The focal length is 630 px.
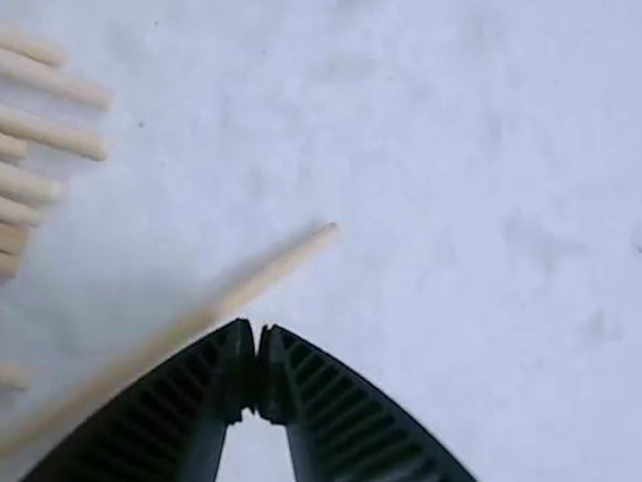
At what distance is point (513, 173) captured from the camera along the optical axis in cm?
17.0

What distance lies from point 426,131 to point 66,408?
0.346 ft

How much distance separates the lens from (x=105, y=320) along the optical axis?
0.129m

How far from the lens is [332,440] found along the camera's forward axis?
0.311ft

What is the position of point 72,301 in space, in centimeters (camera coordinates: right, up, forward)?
(-5.1, -1.2, 12.7)

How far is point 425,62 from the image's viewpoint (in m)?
0.164

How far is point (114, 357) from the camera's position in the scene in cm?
12.9

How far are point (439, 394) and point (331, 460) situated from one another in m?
0.071

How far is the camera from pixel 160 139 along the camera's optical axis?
13.7 cm

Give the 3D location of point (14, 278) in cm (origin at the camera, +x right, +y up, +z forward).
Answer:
(-6.1, -0.7, 12.4)

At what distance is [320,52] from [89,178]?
0.203 feet

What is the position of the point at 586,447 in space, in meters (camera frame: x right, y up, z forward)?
(0.069, -0.054, 0.169)

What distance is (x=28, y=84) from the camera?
128mm

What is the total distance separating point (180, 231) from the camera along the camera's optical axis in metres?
0.137

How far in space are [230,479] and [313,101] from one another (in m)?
0.088

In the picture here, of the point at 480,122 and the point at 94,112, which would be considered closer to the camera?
the point at 94,112

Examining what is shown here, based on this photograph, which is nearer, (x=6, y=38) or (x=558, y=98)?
(x=6, y=38)

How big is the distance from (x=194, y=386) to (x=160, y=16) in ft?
0.270

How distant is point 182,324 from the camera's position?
13.5 cm

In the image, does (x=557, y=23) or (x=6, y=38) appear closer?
(x=6, y=38)

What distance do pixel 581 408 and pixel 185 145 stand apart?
121mm
